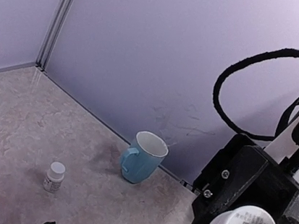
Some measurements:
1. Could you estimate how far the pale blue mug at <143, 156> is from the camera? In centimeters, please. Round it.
55 centimeters.
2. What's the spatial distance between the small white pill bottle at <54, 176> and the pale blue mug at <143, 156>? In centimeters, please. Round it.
20 centimeters.
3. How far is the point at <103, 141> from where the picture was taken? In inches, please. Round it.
27 inches.
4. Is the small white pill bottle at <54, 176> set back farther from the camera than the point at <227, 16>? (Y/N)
N.
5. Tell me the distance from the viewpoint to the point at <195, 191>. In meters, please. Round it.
0.72 meters.
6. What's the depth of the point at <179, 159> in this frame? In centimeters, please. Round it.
77 centimeters.
